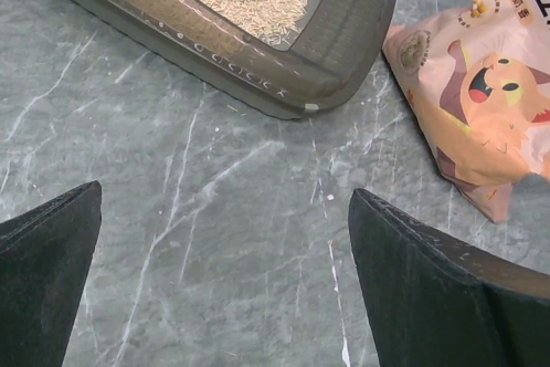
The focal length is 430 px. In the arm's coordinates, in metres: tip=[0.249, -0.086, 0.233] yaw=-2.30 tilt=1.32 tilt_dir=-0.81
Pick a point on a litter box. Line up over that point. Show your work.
Litter box: pixel (298, 69)
Going straight down, the gripper lands at: (141, 275)
Error right in the image ≈ 0.100 m
Error up in the image ≈ 0.161 m
Image right, in the arm's axes = (cos(yaw), sin(yaw)) = (cos(-2.30), sin(-2.30)) = (-0.666, -0.746)
Image up, in the arm's axes = (-sin(yaw), cos(yaw)) = (0.746, -0.666)
Move = error right × image right + error up × image up = 0.100 × (-0.666, -0.746) + 0.161 × (0.746, -0.666) = (0.054, -0.182) m
Target = tip + move = (0.249, -0.086) + (0.054, -0.182) = (0.303, -0.268) m
Distance to move = √(0.054² + (-0.182)²) = 0.190 m
Lined up to begin with (within 0.02 m)? 0.190 ≥ 0.02, so no
